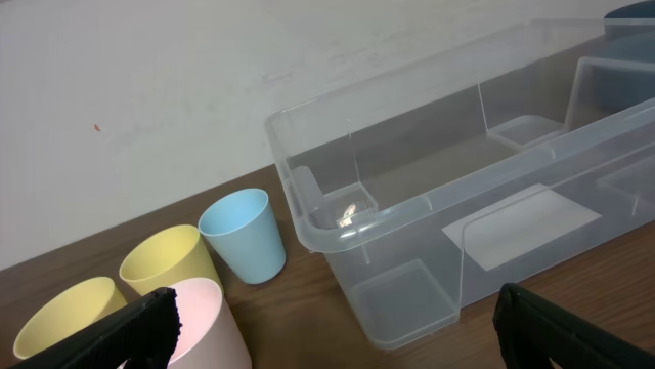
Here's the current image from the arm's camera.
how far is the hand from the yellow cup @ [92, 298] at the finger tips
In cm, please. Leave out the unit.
31.3
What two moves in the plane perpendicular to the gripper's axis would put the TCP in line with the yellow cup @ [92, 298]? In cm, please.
22.1 to the left; 15.7 down
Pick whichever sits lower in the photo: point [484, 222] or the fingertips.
The fingertips.
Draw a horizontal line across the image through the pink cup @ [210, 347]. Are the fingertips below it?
No.
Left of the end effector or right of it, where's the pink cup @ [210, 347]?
left
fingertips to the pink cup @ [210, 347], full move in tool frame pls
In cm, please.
7.8 to the left; 12.0 down; 7.7 forward
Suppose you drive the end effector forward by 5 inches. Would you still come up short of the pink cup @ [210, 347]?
No.
